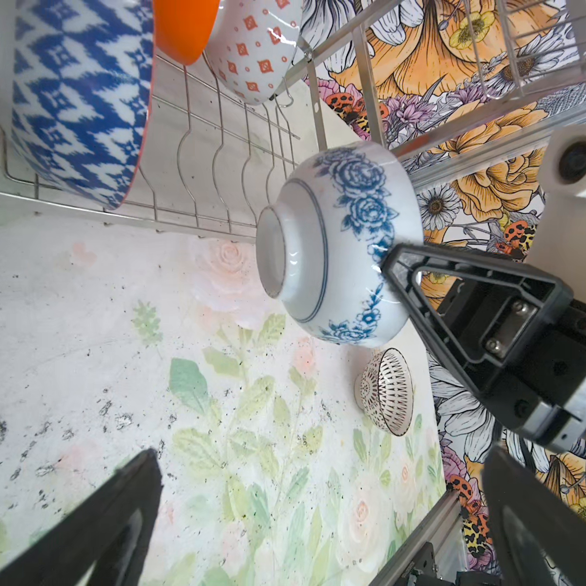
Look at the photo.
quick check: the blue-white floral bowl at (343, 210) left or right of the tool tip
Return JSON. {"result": "right"}
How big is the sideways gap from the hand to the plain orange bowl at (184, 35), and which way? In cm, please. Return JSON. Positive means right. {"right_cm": -10}
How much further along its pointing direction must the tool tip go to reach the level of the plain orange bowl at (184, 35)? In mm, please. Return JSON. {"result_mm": 222}
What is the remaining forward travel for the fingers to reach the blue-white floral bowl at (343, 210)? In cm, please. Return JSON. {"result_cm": 9}
